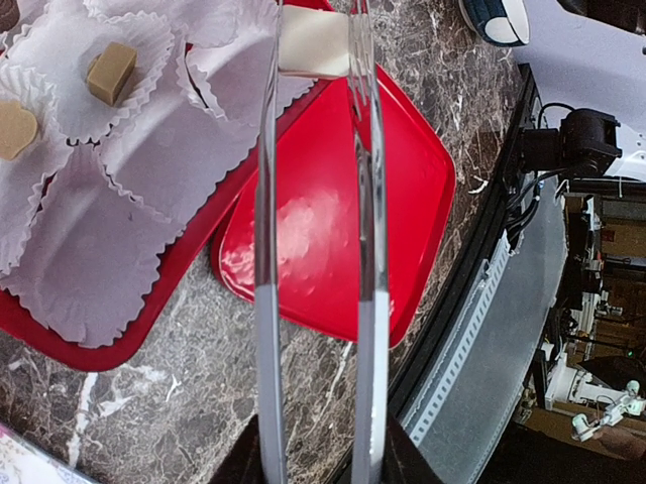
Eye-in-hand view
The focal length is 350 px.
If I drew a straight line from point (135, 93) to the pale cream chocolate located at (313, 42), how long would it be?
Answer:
8.8 centimeters
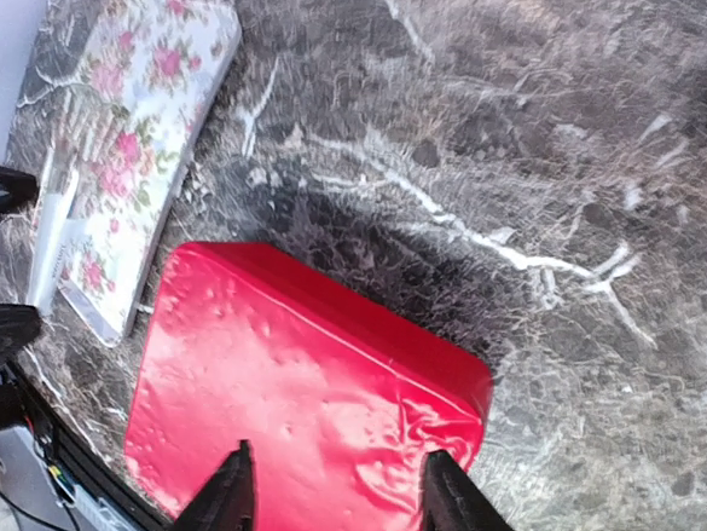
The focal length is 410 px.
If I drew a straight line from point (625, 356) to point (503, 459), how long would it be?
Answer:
8.8 centimeters
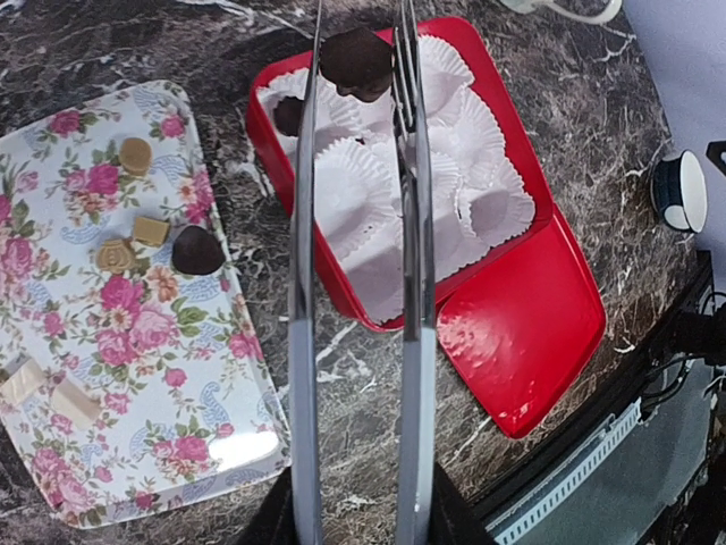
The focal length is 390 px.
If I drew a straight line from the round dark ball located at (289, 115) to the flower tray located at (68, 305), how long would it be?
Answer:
20.3 centimeters
